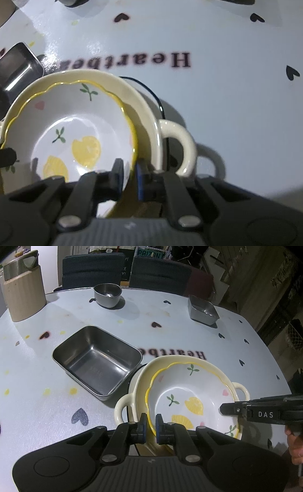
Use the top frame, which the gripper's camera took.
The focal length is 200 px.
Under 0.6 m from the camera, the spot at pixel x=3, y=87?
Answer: Yep
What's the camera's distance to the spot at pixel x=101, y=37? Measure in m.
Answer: 0.310 m
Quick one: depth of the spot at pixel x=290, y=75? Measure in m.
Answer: 0.235 m
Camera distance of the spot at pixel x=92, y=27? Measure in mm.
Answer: 323 mm
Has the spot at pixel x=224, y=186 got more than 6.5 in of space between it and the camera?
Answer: Nope
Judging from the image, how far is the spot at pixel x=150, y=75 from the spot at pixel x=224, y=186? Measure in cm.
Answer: 20.6 cm
